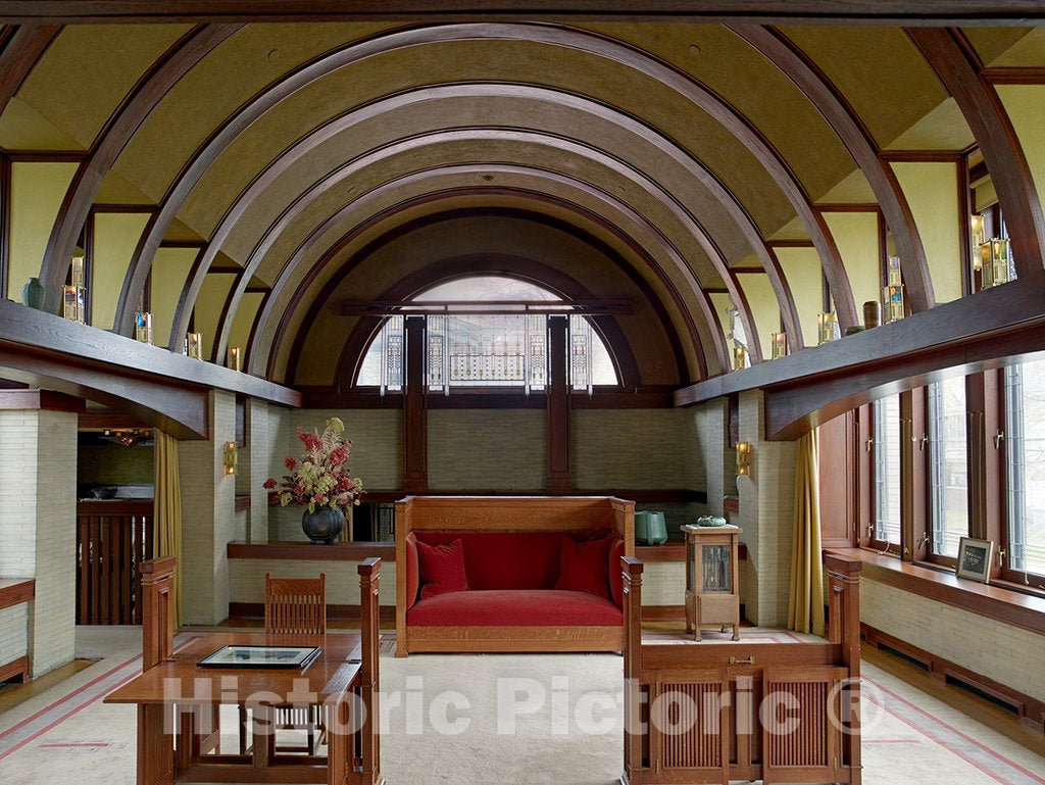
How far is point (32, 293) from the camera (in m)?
5.492
